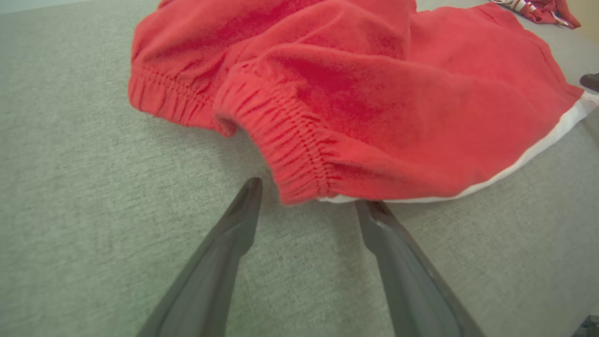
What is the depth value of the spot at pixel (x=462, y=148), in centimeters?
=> 12.7 cm
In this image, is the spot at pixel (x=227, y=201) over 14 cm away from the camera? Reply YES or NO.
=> NO
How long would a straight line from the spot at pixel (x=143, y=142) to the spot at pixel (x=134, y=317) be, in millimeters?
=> 83 mm
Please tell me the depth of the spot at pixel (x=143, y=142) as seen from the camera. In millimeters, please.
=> 117 mm
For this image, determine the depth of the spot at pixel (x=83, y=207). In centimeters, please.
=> 9.7 cm
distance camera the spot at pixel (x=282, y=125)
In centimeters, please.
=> 7.8 cm
